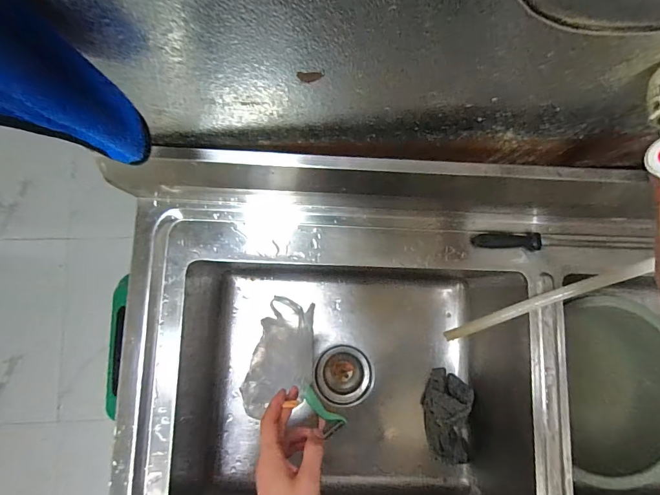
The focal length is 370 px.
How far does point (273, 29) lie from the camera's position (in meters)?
0.26

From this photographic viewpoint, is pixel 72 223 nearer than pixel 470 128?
No

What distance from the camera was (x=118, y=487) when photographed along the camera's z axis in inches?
19.05

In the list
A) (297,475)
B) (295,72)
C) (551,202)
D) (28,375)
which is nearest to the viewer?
(295,72)

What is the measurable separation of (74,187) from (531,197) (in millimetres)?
1476

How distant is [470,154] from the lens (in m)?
0.52

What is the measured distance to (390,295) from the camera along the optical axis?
0.80m

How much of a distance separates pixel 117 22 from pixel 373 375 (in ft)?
2.33

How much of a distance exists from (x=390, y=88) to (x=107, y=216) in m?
1.42

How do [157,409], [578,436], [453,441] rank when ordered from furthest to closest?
[578,436] → [453,441] → [157,409]

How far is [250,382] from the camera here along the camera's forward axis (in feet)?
2.43

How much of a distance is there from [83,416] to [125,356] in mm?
1065

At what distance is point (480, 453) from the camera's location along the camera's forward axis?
2.306ft

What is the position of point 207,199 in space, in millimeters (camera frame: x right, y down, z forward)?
(-177, -69, 537)

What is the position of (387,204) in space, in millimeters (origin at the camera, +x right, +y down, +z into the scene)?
(85, -64, 551)

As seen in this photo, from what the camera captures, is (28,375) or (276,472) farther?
(28,375)

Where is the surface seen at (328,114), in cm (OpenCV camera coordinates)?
(-0.1, -14.0, 39.0)

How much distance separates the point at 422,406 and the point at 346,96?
25.73 inches

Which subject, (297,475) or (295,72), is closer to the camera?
(295,72)

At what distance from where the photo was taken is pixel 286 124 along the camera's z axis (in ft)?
1.35

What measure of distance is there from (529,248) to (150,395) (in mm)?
576

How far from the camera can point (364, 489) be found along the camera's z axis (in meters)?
0.72

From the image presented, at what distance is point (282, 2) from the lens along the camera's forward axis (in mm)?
239
